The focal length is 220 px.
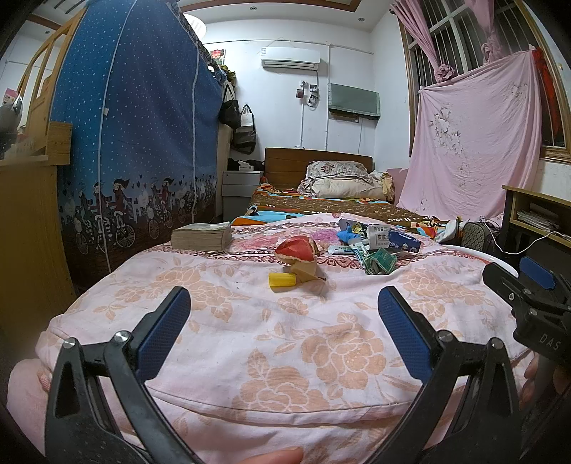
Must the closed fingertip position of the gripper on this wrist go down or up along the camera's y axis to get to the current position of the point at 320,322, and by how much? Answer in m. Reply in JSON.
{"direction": "down", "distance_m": 0.043}

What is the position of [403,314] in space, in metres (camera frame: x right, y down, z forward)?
(0.053, 0.038, 0.079)

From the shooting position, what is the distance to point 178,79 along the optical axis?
902mm

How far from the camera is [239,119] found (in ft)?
6.69

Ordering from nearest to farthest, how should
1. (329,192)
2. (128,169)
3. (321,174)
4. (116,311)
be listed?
(116,311), (128,169), (329,192), (321,174)

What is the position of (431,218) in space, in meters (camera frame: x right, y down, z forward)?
(1.006, -0.062, 1.218)

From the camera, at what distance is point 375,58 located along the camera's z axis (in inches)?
88.97

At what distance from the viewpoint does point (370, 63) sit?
7.739 ft

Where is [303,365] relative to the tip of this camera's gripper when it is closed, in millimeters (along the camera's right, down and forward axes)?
(14, 52, -13)

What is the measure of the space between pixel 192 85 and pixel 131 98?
2.108 feet

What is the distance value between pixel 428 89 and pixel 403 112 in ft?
1.62

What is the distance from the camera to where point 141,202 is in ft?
2.54

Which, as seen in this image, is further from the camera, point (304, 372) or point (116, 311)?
point (116, 311)

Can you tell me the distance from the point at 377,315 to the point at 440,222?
1313 millimetres

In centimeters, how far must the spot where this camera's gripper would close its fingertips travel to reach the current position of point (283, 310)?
6.5

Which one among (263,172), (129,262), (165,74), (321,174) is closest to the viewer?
(129,262)

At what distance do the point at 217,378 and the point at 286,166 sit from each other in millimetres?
2667

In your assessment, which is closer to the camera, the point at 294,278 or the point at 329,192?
the point at 294,278

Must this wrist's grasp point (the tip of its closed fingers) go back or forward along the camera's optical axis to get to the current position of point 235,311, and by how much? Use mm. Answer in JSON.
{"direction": "forward", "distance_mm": 37}

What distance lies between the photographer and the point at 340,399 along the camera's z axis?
9.0 centimetres

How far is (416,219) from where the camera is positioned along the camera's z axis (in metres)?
1.27

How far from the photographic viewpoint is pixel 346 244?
0.35m

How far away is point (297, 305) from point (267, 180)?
7.672ft

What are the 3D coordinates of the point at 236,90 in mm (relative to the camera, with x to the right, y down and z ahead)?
(-601, -1820, 2475)

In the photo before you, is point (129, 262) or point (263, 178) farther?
point (263, 178)

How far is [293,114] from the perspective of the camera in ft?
8.45

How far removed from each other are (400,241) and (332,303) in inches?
7.05
